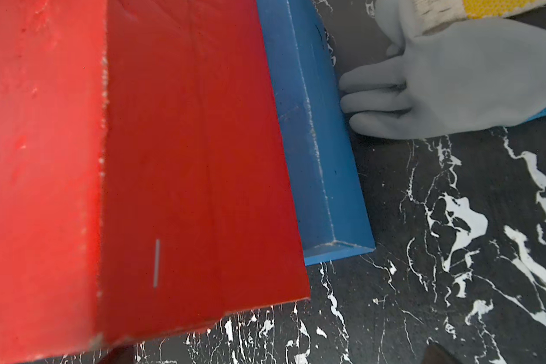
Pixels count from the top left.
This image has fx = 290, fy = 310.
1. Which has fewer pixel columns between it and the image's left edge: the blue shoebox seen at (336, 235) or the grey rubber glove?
The blue shoebox
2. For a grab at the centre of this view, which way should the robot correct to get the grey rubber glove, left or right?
Right
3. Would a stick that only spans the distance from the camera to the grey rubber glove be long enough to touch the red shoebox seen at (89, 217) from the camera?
Yes
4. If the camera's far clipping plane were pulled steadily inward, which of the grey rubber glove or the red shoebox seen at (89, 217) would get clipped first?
The grey rubber glove
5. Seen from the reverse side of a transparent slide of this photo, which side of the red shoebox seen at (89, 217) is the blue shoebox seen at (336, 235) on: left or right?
Left
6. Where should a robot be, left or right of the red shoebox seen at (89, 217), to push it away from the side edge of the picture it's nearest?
Left
